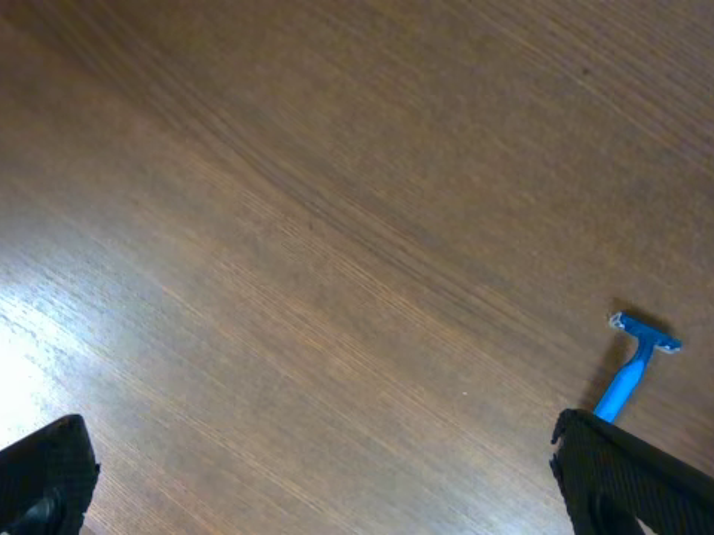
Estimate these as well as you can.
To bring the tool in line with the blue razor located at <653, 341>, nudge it right.
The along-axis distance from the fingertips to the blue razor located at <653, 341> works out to 185 millimetres.
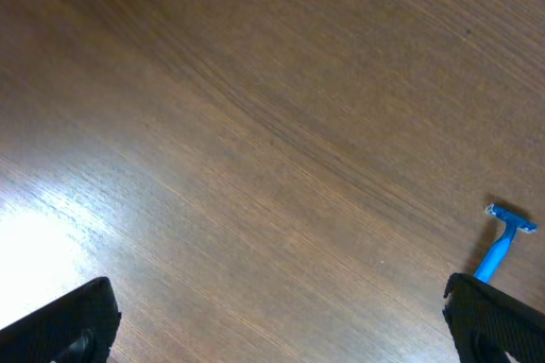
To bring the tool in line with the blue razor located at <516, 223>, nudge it right.
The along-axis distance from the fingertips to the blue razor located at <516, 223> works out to 186 millimetres.
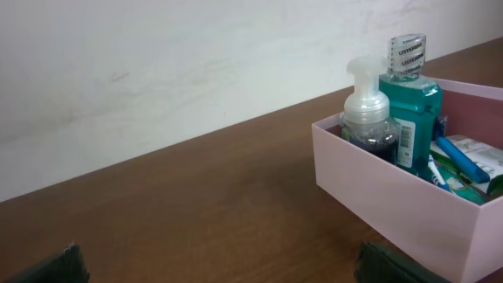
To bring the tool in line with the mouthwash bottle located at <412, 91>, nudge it right.
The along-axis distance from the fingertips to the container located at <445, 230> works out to 100 millimetres.
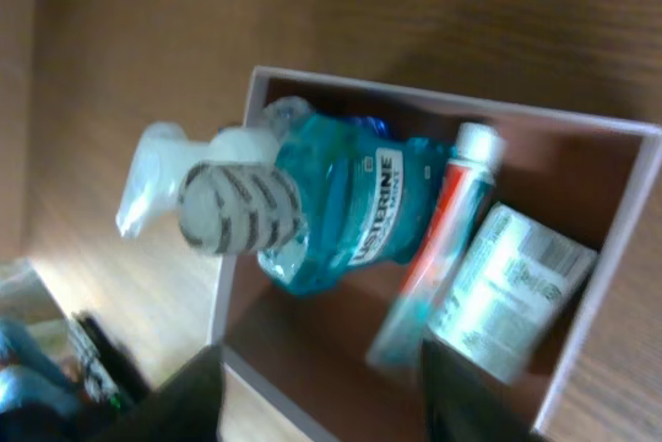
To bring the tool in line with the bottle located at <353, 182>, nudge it right.
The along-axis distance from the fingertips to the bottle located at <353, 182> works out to 93 millimetres.
